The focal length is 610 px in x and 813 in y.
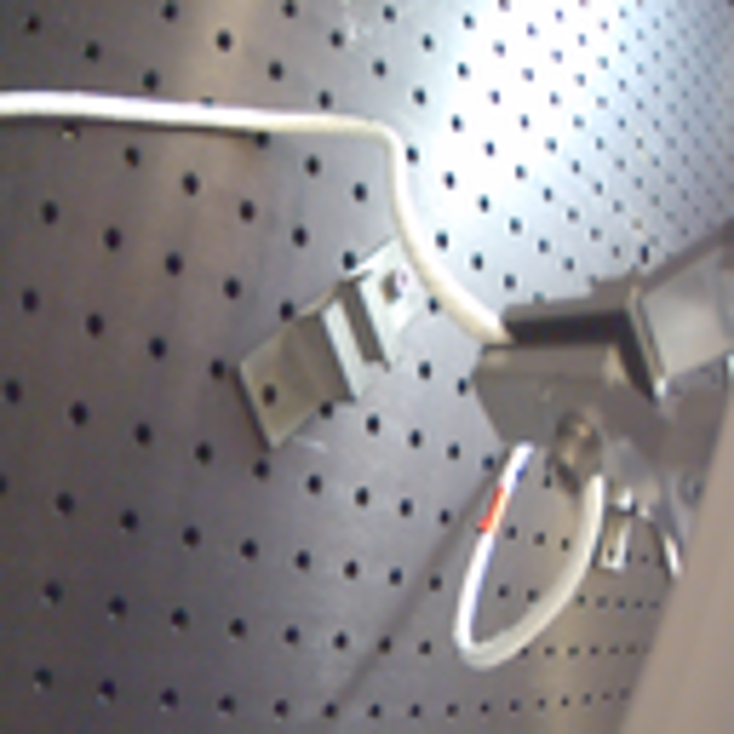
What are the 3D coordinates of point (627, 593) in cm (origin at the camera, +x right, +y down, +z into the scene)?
(18.0, 11.8, 38.9)

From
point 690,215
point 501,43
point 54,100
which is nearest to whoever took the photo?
point 54,100

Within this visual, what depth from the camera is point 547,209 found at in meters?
0.345

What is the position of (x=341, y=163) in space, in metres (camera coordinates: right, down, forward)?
(-0.014, -0.070, 0.263)

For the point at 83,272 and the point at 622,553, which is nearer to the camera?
the point at 83,272

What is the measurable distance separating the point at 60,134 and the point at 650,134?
41.1 cm

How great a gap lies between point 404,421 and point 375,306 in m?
0.058

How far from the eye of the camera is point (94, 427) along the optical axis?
201 millimetres

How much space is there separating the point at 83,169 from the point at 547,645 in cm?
31.1

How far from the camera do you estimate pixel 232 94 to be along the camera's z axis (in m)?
0.234

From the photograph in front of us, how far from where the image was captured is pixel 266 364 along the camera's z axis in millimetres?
237

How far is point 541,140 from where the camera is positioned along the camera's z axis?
1.131 feet

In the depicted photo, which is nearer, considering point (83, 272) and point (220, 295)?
point (83, 272)

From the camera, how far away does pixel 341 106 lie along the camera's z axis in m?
0.264

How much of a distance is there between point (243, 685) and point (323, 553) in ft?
0.180

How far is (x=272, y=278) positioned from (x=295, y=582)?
9.5cm

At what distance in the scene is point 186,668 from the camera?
0.218 metres

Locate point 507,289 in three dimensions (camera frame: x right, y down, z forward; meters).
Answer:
(0.074, -0.034, 0.325)

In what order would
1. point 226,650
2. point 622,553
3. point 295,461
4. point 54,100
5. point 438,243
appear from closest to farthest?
point 54,100 → point 226,650 → point 295,461 → point 438,243 → point 622,553

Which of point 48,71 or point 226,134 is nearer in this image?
point 48,71

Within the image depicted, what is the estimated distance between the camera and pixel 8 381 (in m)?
0.184

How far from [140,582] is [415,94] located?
0.217m

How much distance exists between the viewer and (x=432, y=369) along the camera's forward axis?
29.1 cm
